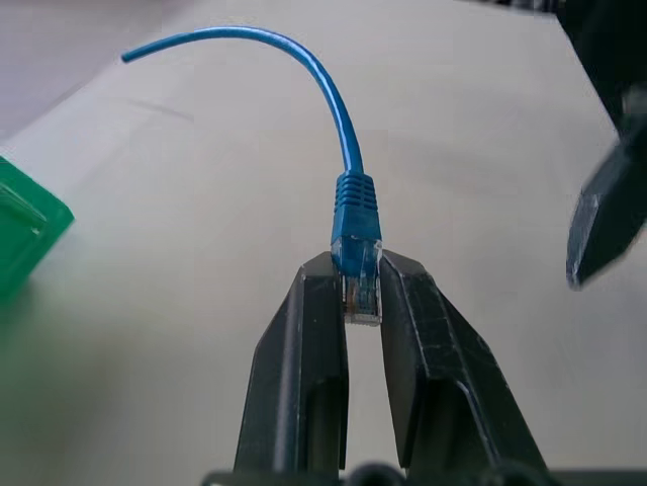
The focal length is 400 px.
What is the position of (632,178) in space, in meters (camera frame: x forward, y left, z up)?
(0.143, -0.113, 0.024)

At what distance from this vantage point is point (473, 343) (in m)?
0.066

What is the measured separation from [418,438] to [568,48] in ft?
1.562

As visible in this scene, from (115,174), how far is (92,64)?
0.119 metres

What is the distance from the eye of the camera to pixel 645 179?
0.143 meters

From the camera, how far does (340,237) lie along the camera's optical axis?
95mm

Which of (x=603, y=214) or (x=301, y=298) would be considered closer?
(x=301, y=298)

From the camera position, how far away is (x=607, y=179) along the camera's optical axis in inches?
5.81

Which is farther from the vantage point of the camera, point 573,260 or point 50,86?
point 50,86

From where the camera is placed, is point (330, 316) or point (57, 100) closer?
point (330, 316)

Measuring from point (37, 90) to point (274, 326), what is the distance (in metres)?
0.259

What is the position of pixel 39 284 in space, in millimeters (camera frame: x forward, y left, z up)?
(159, 113, -16)

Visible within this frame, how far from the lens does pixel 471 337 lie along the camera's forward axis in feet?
0.221

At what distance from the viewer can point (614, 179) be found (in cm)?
14.4

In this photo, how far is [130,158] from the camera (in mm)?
215

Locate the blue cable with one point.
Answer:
[350, 161]

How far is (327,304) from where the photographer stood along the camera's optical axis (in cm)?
7.1
